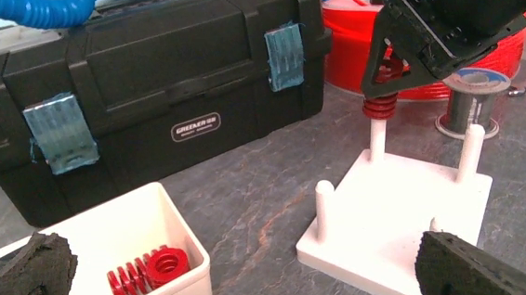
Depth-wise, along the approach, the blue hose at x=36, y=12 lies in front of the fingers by 267 millimetres.
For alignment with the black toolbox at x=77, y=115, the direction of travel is left.
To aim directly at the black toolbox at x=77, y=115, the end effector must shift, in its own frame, down.
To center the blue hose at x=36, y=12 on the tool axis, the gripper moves 191 millimetres left and 38 millimetres up.
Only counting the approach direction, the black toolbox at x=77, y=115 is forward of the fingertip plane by 243 millimetres.
